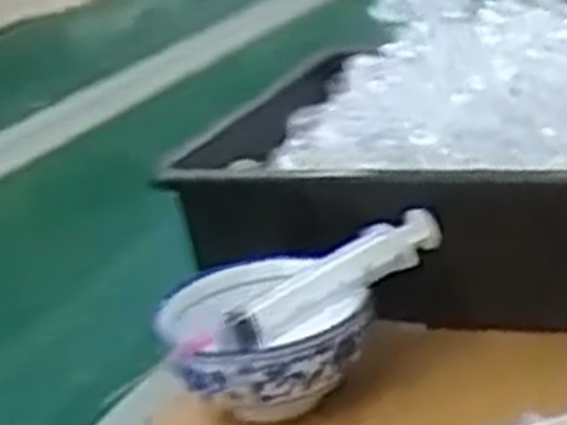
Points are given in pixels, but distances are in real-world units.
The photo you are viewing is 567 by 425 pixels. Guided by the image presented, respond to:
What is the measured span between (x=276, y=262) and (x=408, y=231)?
73mm

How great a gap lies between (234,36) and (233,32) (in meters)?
0.014

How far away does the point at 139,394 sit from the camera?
572 millimetres

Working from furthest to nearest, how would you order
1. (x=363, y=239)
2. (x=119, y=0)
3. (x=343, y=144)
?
(x=119, y=0), (x=343, y=144), (x=363, y=239)

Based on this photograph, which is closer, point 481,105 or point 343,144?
point 481,105

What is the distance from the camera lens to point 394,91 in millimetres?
613

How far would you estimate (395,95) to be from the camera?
609 mm

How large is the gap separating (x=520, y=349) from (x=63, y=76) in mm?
1265

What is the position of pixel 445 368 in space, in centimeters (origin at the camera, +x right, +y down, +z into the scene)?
(8.0, 7.7, 54.8)

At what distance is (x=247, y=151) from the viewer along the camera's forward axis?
2.268 ft

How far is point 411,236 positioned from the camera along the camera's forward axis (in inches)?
20.84

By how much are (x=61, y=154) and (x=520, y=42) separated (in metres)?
0.603

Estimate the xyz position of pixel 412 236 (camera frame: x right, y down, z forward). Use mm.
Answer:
(61, 11, 530)

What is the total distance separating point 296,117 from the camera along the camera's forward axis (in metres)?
0.721

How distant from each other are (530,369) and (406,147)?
0.131 metres

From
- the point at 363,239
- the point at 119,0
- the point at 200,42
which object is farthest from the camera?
the point at 119,0

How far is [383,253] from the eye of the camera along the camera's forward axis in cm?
51.8

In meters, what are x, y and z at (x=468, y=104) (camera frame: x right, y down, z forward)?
(0.094, -0.056, 0.564)

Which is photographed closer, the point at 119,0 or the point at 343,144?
the point at 343,144

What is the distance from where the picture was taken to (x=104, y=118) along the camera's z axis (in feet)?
3.684

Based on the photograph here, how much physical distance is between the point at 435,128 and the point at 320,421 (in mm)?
160

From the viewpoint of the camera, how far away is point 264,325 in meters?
0.504
